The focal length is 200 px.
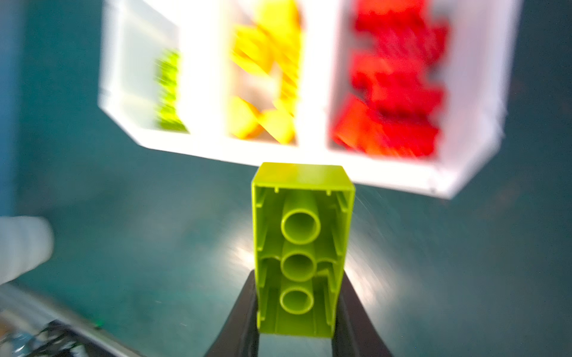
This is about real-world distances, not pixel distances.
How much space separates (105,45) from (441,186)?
512mm

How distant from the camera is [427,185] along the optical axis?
0.581 feet

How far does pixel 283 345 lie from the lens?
257 mm

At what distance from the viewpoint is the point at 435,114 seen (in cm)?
17.4

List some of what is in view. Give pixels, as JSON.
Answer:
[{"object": "green brick", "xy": [301, 241]}]

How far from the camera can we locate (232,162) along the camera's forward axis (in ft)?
0.889

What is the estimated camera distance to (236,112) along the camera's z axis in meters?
0.226

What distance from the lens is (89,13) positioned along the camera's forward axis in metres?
0.345

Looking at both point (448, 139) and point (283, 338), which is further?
point (283, 338)

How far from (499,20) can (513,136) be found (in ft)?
0.370

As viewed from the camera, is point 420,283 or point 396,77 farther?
point 420,283

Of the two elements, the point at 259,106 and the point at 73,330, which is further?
the point at 73,330

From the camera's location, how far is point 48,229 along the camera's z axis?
1.312ft

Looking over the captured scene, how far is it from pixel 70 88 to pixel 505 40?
58.9 cm

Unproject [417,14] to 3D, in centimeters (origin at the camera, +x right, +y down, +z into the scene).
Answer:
(11.6, -12.5, 17.7)

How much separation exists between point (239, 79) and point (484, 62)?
229mm

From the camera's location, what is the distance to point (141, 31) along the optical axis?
248mm

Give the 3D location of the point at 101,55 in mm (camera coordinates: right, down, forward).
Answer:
(-316, -173, 340)
